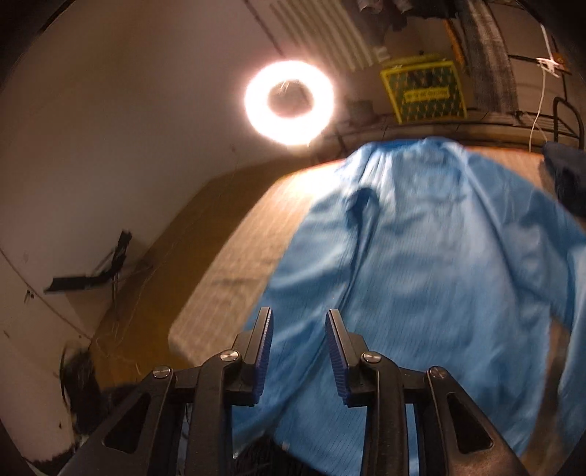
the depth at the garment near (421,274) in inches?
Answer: 9.8
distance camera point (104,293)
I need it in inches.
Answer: 66.6
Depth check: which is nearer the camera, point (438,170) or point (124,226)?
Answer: point (438,170)
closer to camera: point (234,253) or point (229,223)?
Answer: point (234,253)
